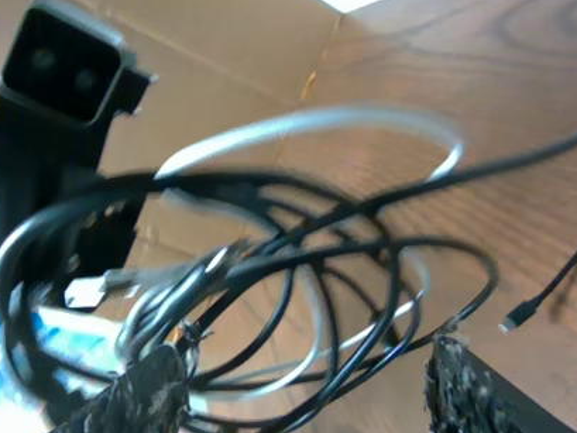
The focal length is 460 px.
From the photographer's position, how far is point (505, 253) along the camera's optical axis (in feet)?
1.24

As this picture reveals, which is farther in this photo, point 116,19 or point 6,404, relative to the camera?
point 6,404

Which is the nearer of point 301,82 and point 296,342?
point 296,342

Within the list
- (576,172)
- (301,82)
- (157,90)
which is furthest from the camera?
(301,82)

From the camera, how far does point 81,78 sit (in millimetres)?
198

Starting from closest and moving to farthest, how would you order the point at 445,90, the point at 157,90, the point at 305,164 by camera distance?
1. the point at 445,90
2. the point at 305,164
3. the point at 157,90

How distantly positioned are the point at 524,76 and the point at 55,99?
40.5cm

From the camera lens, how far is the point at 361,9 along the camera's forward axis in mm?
868

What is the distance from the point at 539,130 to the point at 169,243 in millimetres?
774

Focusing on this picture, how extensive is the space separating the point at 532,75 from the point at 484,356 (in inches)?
10.16

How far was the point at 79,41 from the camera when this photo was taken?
0.628 ft

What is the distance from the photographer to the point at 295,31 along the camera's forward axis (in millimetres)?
945

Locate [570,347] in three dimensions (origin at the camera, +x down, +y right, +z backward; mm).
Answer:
(88, 189, -303)

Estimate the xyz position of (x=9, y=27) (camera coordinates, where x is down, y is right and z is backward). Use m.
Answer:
(-0.334, -0.493, -0.801)

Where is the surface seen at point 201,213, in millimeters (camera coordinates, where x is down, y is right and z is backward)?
(-6, -189, -992)

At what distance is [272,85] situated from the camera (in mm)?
962

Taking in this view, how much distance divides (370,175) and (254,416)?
386mm

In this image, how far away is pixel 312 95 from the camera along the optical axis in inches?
37.00

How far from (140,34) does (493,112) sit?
0.68 meters

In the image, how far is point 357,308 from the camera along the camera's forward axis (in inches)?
21.10

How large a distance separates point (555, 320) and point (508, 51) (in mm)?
282

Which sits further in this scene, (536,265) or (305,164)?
(305,164)

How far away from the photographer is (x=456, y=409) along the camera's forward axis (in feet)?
0.25
